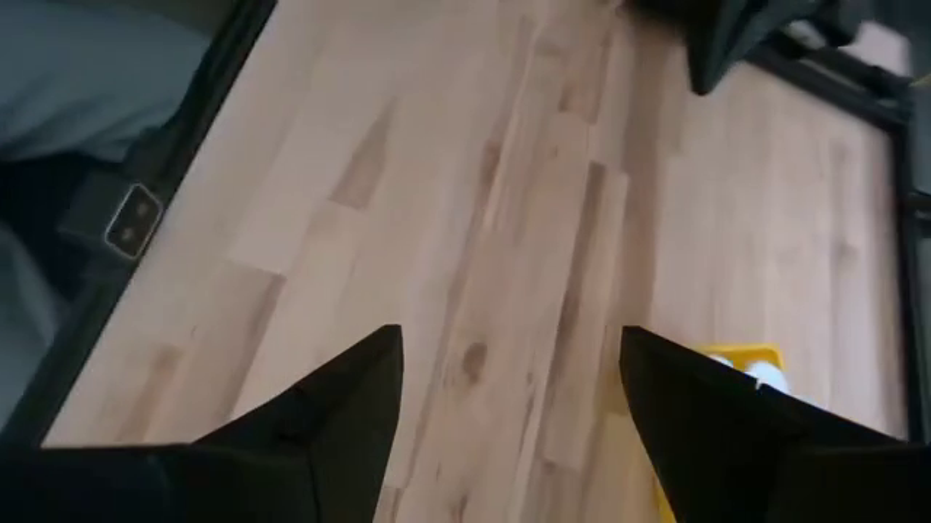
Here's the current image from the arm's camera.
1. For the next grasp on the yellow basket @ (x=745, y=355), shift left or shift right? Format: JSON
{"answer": "right"}
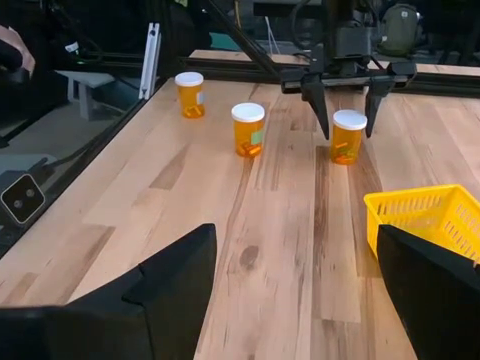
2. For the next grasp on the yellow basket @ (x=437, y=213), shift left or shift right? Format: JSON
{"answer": "right"}
